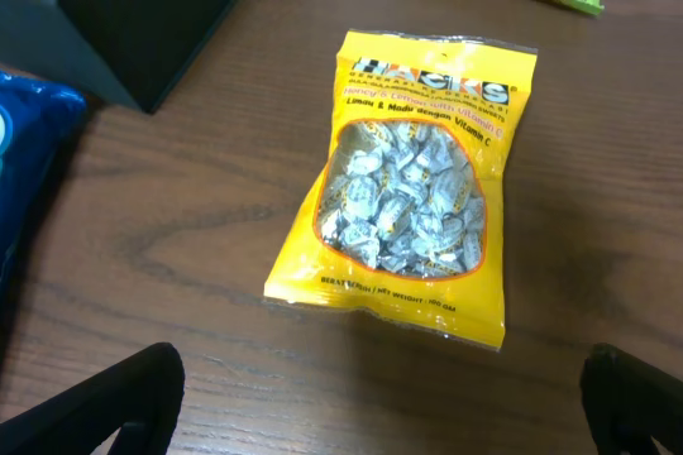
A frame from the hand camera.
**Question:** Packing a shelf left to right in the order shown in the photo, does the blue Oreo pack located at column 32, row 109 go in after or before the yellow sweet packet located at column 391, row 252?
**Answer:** before

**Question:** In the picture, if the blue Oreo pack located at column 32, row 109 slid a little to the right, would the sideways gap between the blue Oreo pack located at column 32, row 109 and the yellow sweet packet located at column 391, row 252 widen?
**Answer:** no

